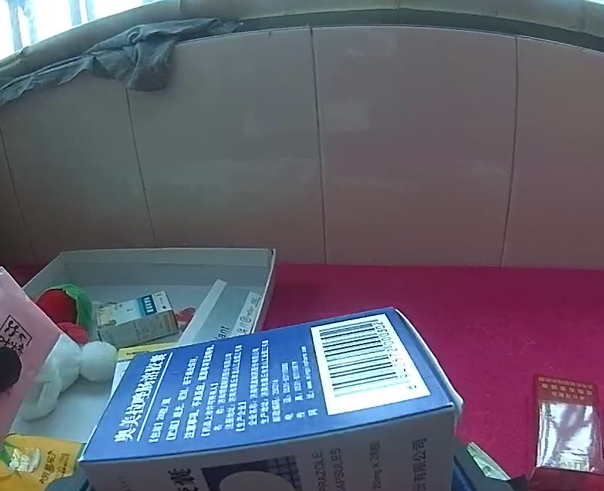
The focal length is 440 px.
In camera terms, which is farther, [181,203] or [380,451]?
[181,203]

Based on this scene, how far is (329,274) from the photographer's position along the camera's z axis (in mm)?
468

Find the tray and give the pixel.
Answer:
(256, 289)

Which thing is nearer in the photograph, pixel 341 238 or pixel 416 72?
pixel 416 72

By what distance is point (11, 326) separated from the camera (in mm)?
176

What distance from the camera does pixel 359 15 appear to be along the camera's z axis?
16.24 inches

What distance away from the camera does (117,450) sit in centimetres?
7.7

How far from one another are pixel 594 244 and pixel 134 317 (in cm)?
49.6

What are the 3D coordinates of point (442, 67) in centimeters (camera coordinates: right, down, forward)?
(13.5, -17.6, 38.9)

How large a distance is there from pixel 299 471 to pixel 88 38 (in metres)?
0.513

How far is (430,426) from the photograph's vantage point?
0.074 meters

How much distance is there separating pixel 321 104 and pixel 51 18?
553 millimetres

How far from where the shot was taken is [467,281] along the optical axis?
437mm

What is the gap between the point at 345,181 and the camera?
1.471ft

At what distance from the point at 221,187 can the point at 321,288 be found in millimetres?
152

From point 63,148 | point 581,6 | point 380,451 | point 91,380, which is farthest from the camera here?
point 63,148

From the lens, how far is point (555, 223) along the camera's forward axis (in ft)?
1.419

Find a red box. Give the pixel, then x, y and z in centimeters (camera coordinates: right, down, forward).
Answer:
(568, 430), at (17.2, 10.8, 22.2)

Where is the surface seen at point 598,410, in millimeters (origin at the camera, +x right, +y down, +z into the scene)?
(204, 101, 232)
